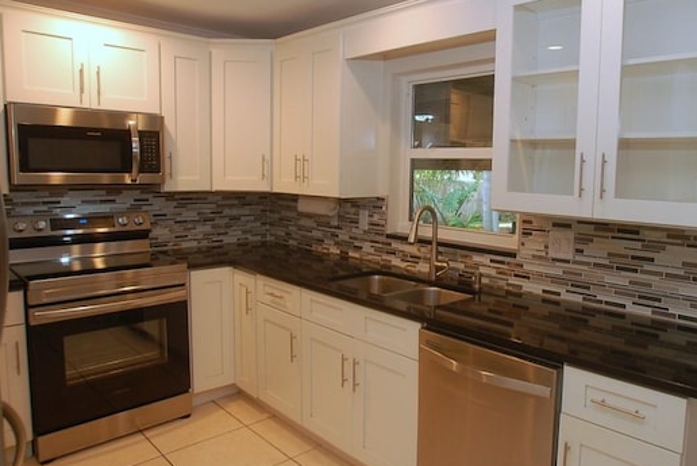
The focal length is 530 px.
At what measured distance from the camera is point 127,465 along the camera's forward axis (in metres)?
2.58

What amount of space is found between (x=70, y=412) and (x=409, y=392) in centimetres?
167

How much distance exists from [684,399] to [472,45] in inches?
70.4

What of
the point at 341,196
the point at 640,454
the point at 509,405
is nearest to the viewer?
the point at 640,454

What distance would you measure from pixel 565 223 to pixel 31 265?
8.62ft

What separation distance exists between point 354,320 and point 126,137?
5.19 ft

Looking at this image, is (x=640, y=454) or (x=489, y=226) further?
(x=489, y=226)

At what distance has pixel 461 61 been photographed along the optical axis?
8.61ft

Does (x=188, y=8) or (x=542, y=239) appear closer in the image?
(x=542, y=239)

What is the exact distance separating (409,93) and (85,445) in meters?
2.49

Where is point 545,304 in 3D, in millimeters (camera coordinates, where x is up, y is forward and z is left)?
(-299, 2225, -824)

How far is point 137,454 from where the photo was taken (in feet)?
8.75

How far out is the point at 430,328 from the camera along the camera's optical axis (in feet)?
6.70

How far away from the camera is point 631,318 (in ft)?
6.67

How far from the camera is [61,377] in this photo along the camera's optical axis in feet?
8.38

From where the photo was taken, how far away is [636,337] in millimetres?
1819

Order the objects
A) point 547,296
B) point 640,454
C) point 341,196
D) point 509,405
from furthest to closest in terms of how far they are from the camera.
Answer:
point 341,196, point 547,296, point 509,405, point 640,454

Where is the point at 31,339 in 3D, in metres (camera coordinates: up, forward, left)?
(-0.49, 2.46, 1.45)

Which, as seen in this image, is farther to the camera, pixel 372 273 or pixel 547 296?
pixel 372 273

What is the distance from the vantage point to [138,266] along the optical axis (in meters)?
2.81

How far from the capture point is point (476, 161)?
273 centimetres

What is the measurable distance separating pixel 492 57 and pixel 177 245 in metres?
2.22

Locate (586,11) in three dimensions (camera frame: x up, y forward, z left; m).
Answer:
(0.78, 1.83, -0.83)
